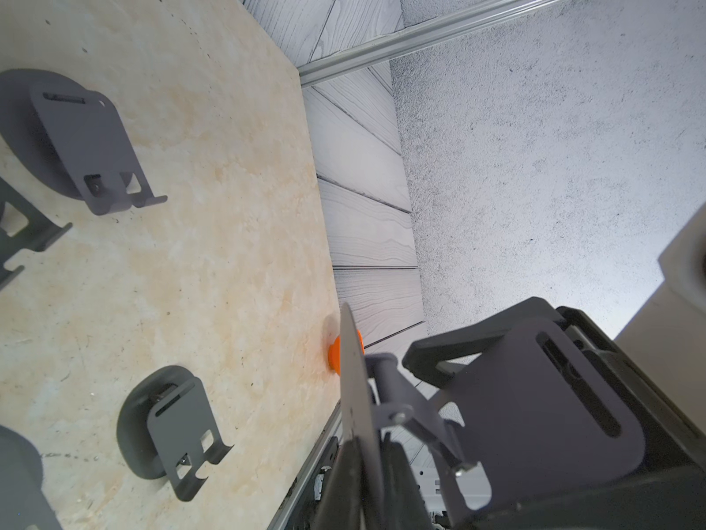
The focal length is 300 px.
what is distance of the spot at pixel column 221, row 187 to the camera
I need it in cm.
38.7 centimetres
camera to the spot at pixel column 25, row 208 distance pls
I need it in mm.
184 millimetres
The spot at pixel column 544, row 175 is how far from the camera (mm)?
649 millimetres
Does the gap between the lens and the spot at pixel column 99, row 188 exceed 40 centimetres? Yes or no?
no
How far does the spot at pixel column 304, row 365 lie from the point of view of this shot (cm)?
53.0 centimetres
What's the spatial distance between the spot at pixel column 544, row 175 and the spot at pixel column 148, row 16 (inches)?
28.0 inches
